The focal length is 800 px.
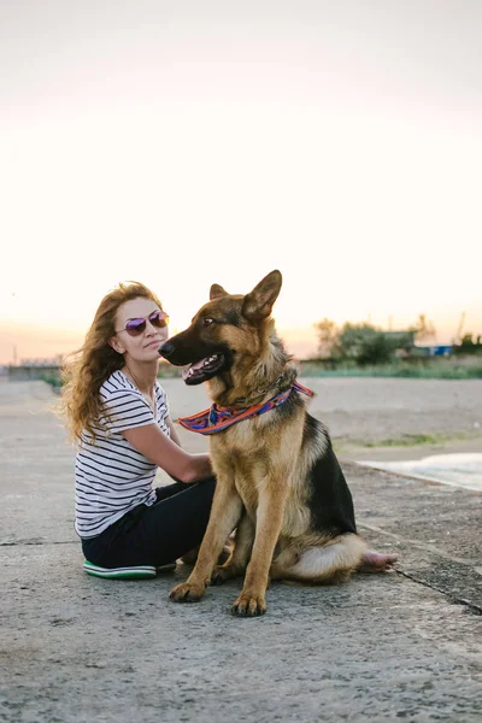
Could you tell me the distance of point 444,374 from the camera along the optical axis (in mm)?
36344

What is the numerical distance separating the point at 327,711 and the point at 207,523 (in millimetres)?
1783

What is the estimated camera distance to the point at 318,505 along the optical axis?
4152 mm

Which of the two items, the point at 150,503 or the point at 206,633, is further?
the point at 150,503

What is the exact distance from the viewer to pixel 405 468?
9.45m

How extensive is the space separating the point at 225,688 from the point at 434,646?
90 centimetres

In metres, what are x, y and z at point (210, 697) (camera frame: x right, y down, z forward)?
(-0.10, 1.09, 2.61)

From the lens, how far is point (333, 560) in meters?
4.03

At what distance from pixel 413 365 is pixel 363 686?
131ft

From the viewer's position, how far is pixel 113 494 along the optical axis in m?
4.29

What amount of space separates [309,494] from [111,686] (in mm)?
1687

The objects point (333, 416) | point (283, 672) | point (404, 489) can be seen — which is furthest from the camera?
point (333, 416)

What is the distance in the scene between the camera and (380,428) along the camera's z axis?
15.4 meters

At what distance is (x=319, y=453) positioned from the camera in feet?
13.7

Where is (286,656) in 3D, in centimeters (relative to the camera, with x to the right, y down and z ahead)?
(17, 110, 299)

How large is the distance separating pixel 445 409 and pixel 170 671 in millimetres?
18342

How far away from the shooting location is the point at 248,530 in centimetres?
418

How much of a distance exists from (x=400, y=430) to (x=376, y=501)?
27.6 feet

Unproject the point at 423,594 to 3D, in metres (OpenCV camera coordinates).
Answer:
(0.89, 1.14, 3.89)

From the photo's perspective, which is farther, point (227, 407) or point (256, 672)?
point (227, 407)

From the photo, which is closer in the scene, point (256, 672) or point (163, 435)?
point (256, 672)

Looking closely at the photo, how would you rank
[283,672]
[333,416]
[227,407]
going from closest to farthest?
[283,672]
[227,407]
[333,416]

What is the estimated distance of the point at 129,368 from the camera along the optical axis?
14.6 ft
